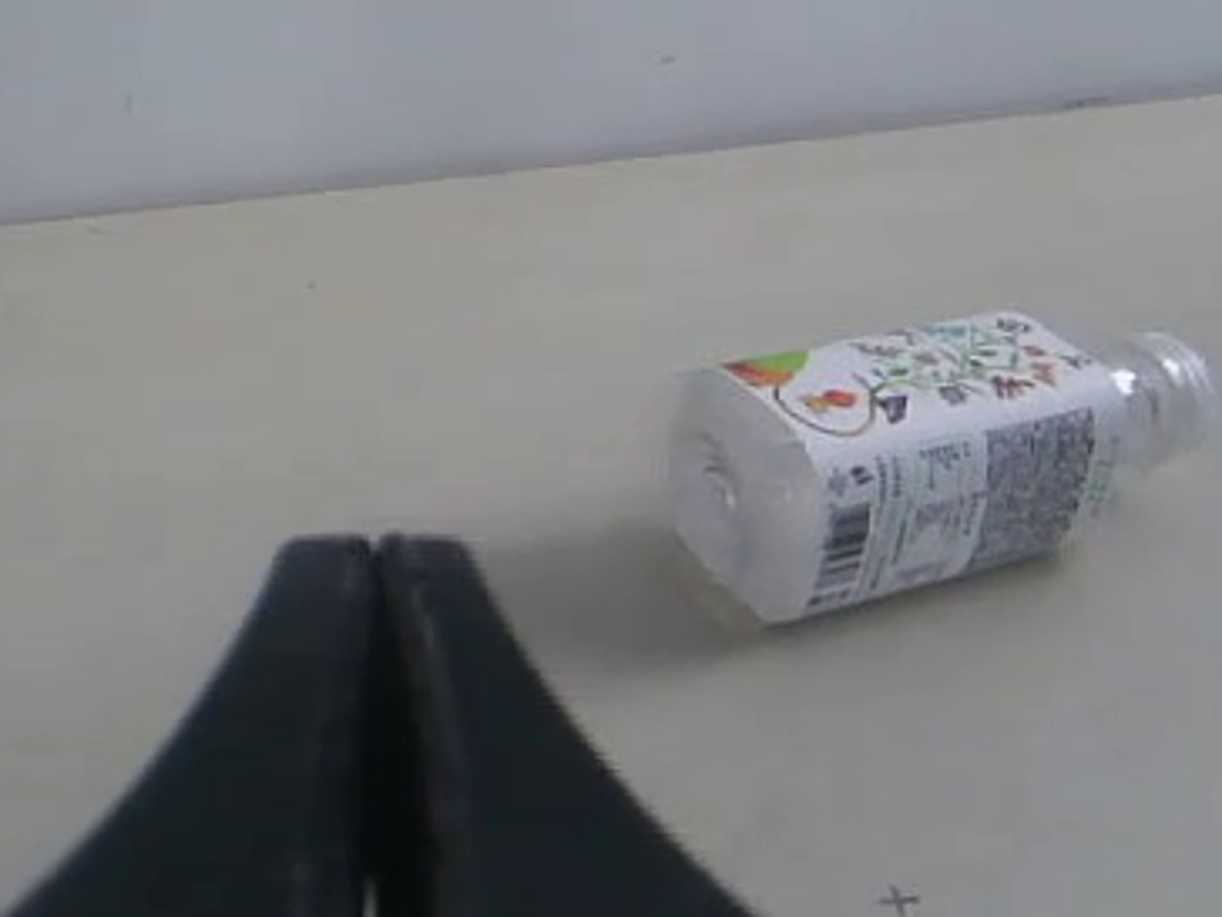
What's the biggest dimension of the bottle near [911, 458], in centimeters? 16.7 centimeters
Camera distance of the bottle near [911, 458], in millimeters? 435 millimeters
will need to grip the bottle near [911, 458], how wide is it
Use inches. 2.7 inches
